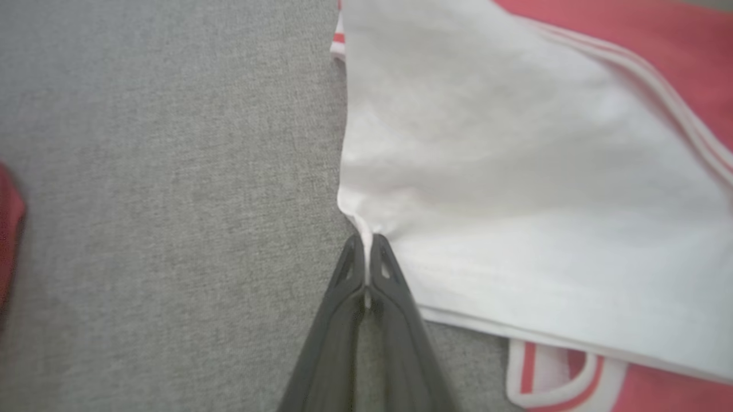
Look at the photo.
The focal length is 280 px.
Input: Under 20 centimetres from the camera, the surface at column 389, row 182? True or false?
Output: true
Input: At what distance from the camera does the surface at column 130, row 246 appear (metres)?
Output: approx. 0.096 metres
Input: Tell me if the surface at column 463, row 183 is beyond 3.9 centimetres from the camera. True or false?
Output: true
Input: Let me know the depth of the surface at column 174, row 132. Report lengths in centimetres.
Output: approx. 11.2 centimetres
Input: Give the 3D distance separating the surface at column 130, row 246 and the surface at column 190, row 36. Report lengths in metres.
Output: approx. 0.106 metres
